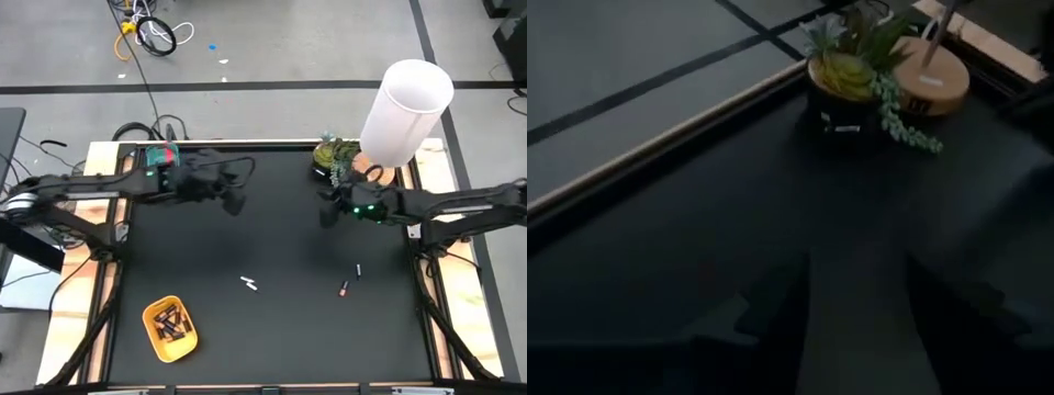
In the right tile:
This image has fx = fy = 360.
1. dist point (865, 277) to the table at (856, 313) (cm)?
4 cm.
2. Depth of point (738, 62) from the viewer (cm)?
183 cm.
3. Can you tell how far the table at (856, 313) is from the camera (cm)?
32 cm.
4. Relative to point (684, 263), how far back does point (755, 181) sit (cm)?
6 cm.
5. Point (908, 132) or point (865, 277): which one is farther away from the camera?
Point (908, 132).
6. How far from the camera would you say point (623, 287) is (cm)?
32 cm.
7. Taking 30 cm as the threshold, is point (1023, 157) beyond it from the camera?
Yes.
